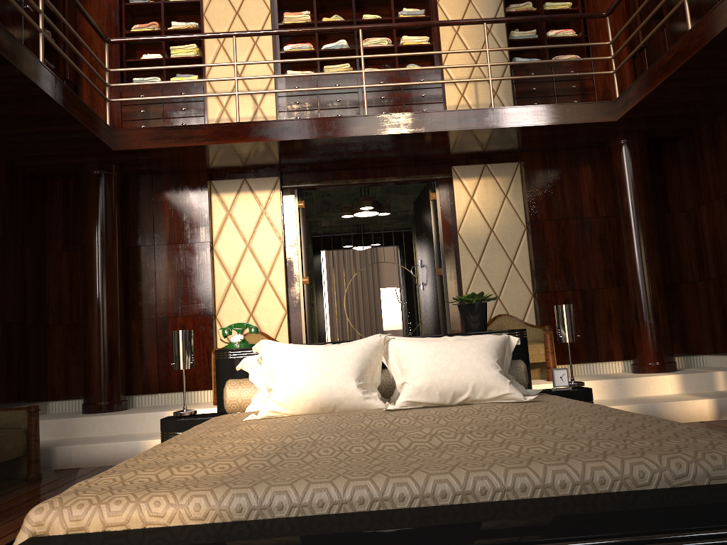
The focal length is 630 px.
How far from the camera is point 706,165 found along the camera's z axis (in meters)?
5.04

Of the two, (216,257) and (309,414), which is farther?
(216,257)

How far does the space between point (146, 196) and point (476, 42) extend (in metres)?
3.18

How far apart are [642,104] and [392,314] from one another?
11.9 ft

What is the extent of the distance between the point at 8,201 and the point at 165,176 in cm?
120

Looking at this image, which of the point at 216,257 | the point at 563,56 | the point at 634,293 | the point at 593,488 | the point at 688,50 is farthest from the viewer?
the point at 563,56

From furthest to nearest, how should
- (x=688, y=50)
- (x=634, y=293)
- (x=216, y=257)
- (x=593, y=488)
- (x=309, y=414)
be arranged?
(x=216, y=257), (x=634, y=293), (x=688, y=50), (x=309, y=414), (x=593, y=488)

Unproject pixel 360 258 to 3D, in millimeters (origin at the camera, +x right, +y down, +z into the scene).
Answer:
(-37, -161, 7303)

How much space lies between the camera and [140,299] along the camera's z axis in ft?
17.0

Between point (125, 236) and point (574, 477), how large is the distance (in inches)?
188

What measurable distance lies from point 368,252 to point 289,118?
2.21m

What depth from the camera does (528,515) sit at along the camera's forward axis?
1.02 m

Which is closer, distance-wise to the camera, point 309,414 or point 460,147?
point 309,414

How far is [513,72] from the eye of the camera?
18.6 ft

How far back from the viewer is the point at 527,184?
5383mm

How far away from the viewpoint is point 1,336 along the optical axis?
445cm

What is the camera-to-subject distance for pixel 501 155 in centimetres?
546

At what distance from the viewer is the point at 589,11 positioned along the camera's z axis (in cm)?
574

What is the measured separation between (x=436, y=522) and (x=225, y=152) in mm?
4273

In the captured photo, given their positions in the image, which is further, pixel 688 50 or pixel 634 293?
pixel 634 293

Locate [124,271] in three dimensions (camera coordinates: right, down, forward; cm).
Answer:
(-198, -1, 521)

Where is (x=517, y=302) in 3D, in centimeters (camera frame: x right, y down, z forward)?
(131, 26, 535)

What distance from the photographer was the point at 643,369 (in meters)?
4.89
